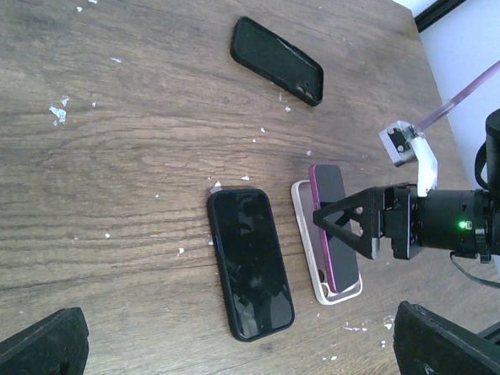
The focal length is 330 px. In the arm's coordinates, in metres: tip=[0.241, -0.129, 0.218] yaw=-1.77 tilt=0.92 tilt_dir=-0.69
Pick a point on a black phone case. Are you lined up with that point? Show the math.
Black phone case: pixel (258, 48)
Going straight down, the gripper lands at: (105, 325)
Gap right in the picture ≈ 0.151 m
Gap up in the picture ≈ 0.349 m
Picture right, in the arm's axes = (cos(yaw), sin(yaw)) = (cos(-1.77), sin(-1.77)) = (-0.198, -0.980)
Picture up, in the arm's axes = (-sin(yaw), cos(yaw)) = (0.980, -0.198)
Move = gap right × picture right + gap up × picture up = 0.151 × (-0.198, -0.980) + 0.349 × (0.980, -0.198) = (0.312, -0.217) m
New position = tip + move = (0.241, -0.129) + (0.312, -0.217) = (0.553, -0.346) m
Distance to move = √(0.312² + (-0.217)²) = 0.380 m
Lined up (within 0.02 m)? 0.380 ≥ 0.02, so no
